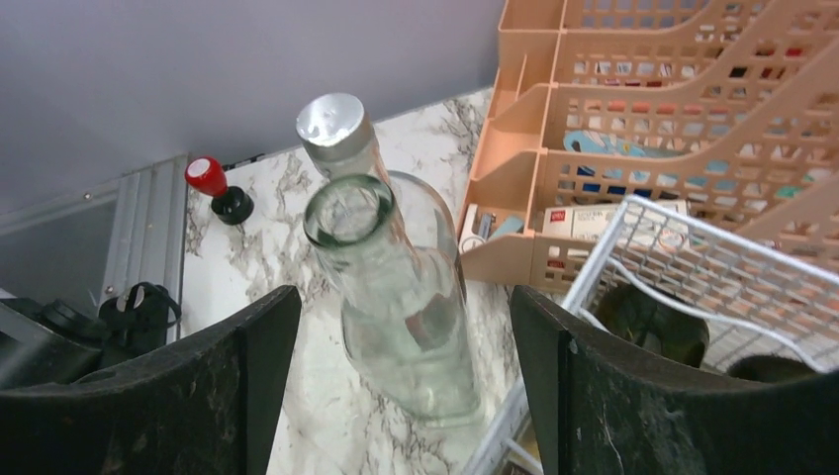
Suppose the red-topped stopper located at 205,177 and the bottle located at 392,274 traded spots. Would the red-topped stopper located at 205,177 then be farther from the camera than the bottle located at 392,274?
no
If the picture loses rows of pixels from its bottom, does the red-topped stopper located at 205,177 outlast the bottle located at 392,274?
yes
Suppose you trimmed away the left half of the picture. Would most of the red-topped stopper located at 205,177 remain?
no
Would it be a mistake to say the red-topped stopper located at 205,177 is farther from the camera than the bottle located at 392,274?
no
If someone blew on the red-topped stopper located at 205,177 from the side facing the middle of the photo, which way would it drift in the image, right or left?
left
